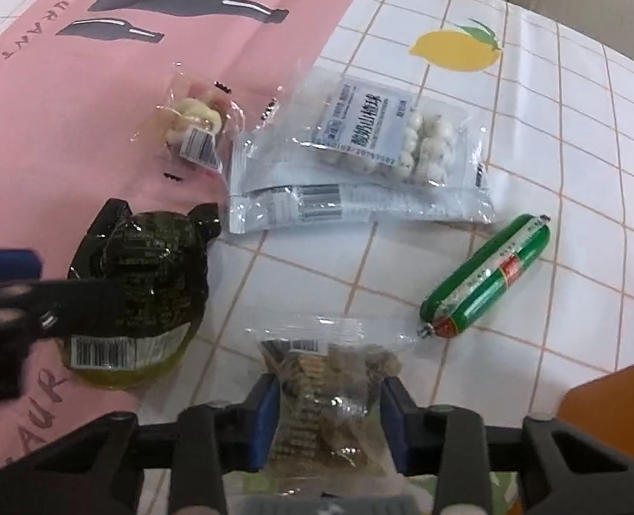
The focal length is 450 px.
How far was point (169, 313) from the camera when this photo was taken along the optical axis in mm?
189

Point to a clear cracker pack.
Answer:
(333, 405)

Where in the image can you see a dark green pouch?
[142, 289]

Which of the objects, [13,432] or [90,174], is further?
[90,174]

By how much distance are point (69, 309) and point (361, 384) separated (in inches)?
3.70

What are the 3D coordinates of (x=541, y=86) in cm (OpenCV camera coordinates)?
(16.1, -12.6, 28.4)

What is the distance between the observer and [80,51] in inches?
11.11

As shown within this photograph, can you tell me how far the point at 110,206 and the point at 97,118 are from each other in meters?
0.09

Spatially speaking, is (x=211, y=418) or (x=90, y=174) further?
(x=90, y=174)

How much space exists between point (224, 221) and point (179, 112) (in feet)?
0.20

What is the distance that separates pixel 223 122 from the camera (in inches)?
8.87

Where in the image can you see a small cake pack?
(194,132)

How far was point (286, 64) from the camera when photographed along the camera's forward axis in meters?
0.28

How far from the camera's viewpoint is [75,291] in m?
0.13

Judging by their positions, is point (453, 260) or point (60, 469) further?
point (453, 260)

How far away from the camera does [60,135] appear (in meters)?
0.25

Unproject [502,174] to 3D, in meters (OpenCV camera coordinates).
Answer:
(0.107, -0.049, 0.244)

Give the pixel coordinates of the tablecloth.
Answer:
(611, 126)

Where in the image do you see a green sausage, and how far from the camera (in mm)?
(487,274), 195 mm

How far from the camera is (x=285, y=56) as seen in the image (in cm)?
27.9

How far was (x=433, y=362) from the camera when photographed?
0.649 ft

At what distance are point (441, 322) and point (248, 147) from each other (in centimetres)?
13.0
